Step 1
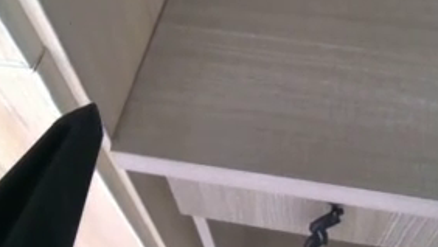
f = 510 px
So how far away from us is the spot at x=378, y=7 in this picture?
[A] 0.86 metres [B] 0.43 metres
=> B
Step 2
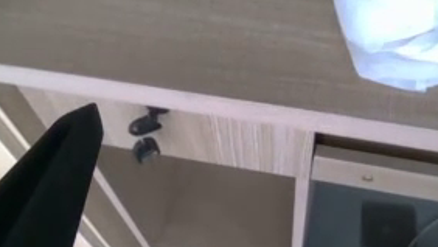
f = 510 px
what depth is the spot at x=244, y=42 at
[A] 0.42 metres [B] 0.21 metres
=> A
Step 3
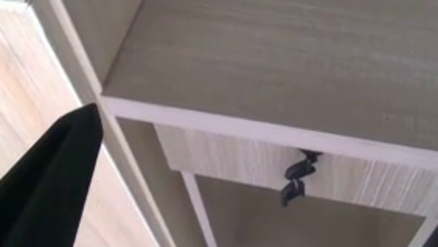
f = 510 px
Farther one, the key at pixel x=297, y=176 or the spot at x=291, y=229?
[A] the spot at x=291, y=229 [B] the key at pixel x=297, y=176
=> A
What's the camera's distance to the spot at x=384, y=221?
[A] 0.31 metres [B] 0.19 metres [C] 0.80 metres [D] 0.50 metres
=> C
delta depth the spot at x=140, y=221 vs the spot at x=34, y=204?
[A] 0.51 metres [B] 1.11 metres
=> A
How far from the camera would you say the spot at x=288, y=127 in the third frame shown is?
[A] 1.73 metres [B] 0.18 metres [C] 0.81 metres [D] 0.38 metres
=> D
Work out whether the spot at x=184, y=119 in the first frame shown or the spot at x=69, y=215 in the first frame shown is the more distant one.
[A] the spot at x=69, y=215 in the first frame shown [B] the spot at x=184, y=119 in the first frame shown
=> B
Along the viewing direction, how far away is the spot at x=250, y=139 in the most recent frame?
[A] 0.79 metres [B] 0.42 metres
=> B
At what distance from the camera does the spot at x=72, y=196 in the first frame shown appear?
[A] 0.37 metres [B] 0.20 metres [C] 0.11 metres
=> C
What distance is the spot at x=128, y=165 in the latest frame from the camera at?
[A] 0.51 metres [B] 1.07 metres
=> A
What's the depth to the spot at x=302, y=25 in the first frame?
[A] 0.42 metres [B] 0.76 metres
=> A
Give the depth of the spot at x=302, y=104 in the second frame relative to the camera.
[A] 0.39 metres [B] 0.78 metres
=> A
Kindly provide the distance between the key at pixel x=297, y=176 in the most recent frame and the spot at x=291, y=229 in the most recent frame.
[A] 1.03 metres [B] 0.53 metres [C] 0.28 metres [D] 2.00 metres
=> B
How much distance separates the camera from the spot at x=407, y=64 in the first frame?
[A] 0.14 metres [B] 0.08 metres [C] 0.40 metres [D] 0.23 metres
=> C
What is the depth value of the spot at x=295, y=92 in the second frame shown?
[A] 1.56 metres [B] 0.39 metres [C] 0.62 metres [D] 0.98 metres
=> B
